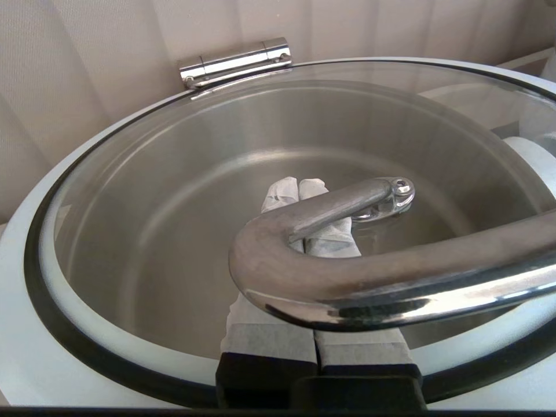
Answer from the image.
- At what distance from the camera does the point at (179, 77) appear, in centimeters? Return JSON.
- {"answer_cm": 39.4}
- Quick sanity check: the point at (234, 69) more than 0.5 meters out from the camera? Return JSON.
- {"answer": false}
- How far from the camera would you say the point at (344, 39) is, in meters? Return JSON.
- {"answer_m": 0.427}
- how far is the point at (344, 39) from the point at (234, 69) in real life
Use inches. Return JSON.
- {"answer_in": 5.4}
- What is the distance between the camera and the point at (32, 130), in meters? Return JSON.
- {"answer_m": 0.377}
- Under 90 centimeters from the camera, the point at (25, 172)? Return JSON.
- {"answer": true}
